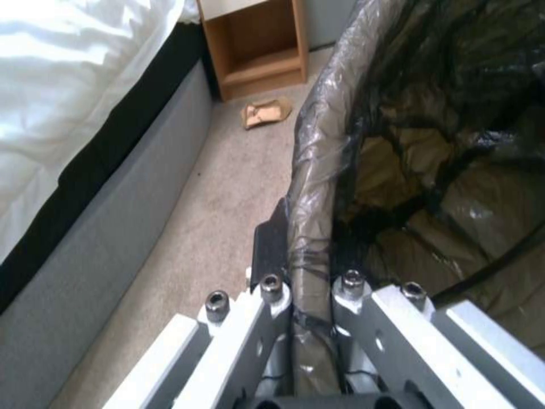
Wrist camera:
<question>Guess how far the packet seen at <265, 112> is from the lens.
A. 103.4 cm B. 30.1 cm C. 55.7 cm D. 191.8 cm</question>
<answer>A.</answer>
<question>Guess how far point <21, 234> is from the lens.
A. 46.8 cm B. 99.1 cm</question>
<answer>A.</answer>
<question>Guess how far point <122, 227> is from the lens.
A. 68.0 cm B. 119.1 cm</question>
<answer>A.</answer>
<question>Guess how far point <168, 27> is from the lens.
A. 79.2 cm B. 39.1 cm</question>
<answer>A.</answer>
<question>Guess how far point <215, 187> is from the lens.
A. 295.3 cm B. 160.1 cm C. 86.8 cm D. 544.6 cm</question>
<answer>C.</answer>
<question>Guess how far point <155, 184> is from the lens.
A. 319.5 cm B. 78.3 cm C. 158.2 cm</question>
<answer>B.</answer>
